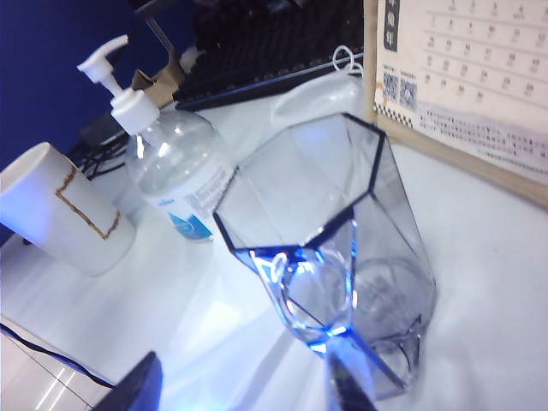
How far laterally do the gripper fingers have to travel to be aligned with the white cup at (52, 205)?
left 19.2 centimetres
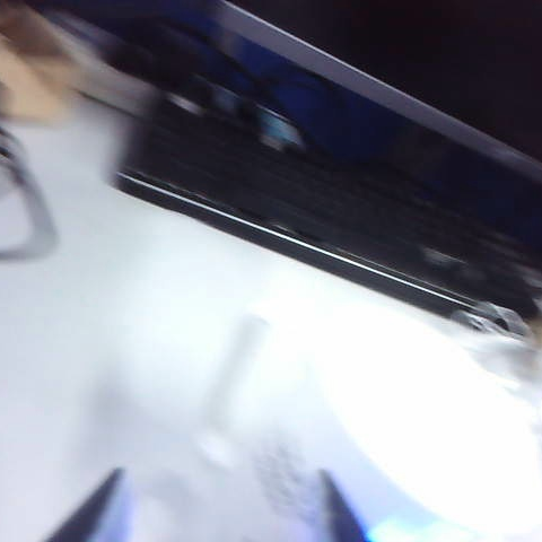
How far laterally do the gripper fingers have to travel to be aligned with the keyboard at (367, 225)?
right 9.4 centimetres
